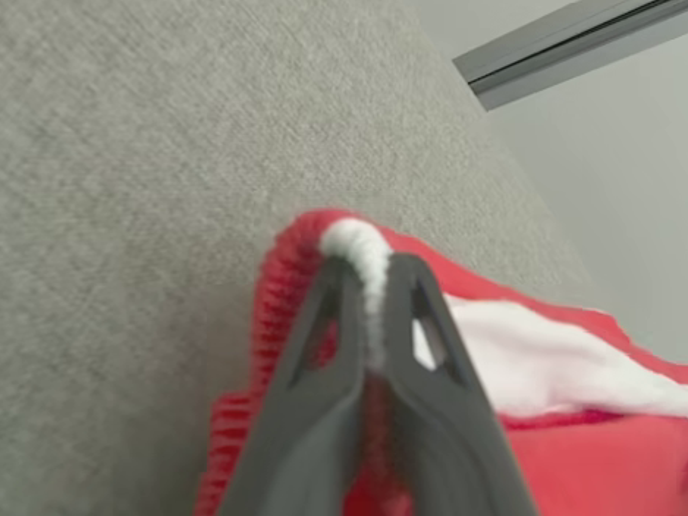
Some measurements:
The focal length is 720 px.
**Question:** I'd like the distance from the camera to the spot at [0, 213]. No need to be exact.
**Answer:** 11 centimeters

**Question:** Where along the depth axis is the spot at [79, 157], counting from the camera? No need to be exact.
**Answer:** 12 centimeters

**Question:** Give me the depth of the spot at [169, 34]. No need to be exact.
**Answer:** 15 centimeters

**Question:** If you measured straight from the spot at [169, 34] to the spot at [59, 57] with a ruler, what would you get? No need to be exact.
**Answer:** 3 centimeters

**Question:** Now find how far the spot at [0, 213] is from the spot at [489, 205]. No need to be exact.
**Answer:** 19 centimeters

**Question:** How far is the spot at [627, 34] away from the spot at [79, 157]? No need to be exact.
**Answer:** 55 centimeters

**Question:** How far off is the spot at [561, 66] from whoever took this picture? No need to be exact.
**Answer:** 60 centimeters

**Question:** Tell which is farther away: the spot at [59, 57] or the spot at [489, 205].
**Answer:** the spot at [489, 205]

